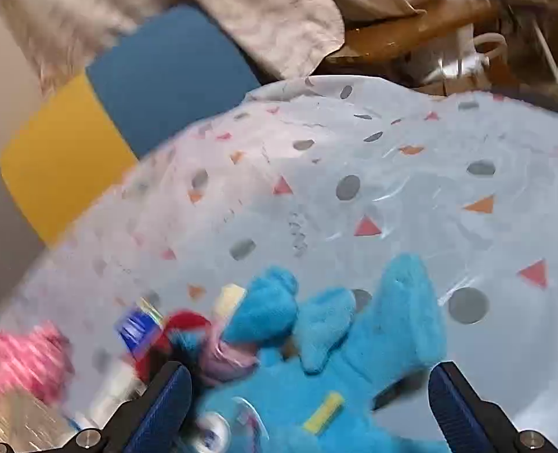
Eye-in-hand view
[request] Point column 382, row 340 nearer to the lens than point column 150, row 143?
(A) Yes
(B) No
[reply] A
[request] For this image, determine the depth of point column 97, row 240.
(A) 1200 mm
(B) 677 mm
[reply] B
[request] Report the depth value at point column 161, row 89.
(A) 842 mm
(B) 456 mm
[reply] A
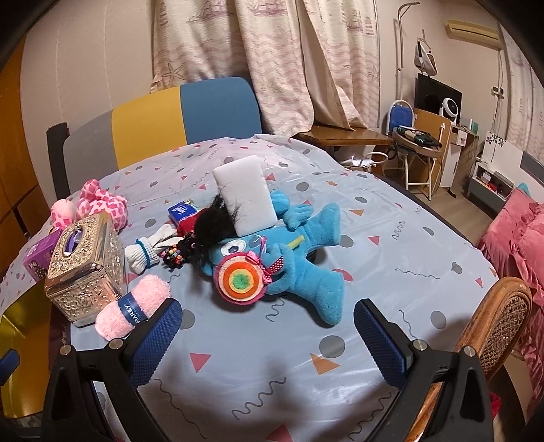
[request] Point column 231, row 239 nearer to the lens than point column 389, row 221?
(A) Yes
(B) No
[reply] A
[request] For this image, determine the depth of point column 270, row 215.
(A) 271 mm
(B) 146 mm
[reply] A
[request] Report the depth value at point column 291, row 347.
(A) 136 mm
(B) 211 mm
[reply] B
